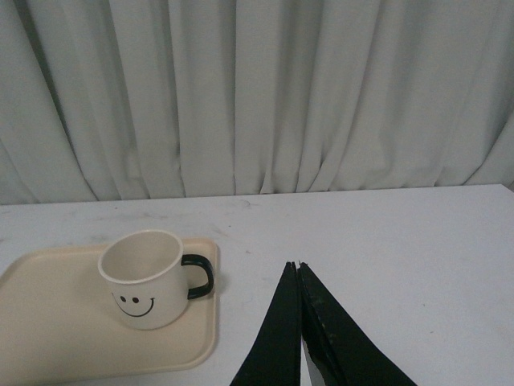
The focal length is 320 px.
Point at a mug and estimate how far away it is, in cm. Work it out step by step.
Location: (141, 265)
Endpoints: (136, 232), (178, 316)
Size in pixels = √((178 − 136)² + (316 − 232)²) = 94 px
Physical size ≈ 11.4 cm
Distance from the camera = focal length × physical size ÷ size in pixels = 320 × 11.4 ÷ 94 = 38.8 cm
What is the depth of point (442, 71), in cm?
50.9
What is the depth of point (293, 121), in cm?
55.3
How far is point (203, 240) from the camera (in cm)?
51.3
